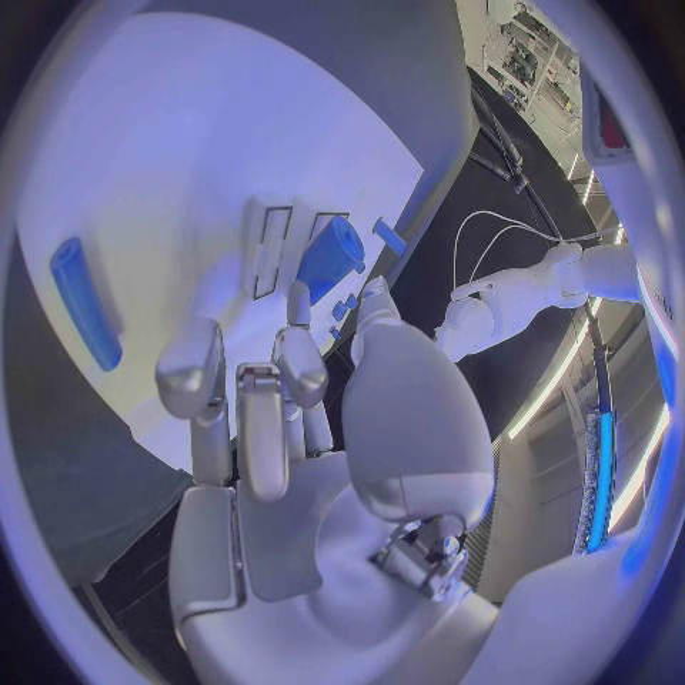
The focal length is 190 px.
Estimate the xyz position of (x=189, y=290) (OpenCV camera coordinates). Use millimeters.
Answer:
(-82, -23, 88)

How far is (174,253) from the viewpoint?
69 mm

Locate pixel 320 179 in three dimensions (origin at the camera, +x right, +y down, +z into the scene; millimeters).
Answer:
(-10, -89, 114)

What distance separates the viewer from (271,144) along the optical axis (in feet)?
0.243

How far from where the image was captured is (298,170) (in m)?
0.097

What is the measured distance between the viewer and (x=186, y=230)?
0.068 m

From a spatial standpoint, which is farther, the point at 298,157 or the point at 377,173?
the point at 377,173

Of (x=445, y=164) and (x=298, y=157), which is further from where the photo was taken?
(x=445, y=164)

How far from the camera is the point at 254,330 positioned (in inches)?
6.63

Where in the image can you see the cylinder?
(330, 257)

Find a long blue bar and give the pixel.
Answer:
[86,303]

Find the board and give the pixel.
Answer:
(171, 159)

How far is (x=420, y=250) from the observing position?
64.5cm

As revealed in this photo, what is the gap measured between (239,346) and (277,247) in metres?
0.087

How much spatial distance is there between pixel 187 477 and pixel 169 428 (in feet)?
0.625

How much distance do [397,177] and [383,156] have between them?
5.6 centimetres

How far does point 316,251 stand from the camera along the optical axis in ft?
0.403

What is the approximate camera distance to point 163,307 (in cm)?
7.8
